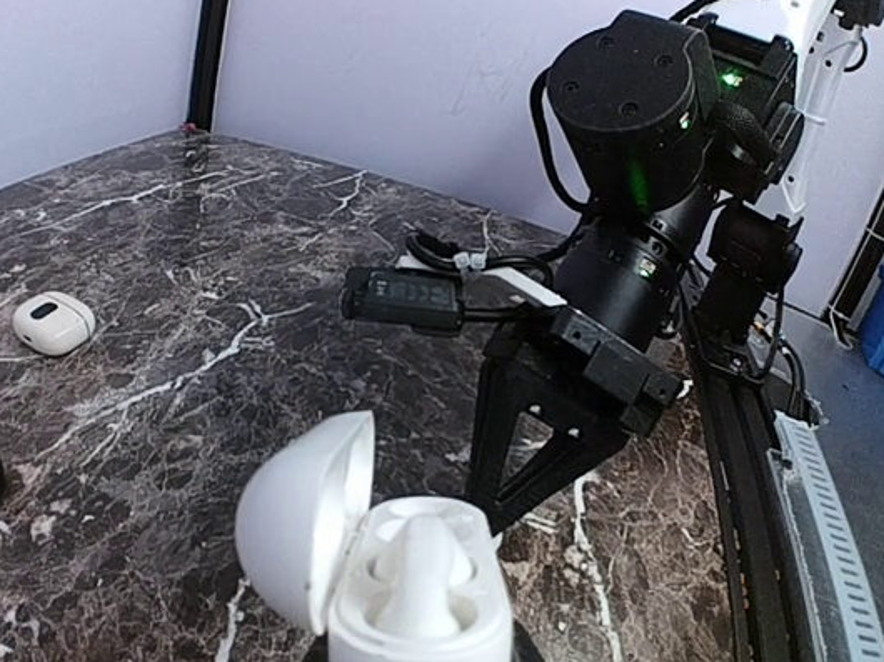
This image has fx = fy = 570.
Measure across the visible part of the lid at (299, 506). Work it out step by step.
Actual size ≈ 1.8 cm
Edges: (246, 487), (356, 527)
Size in the image = √((356 - 246)² + (527 - 487)²) = 117 px
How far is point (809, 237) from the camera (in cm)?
65.2
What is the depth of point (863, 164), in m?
0.578
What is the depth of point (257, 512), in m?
0.078
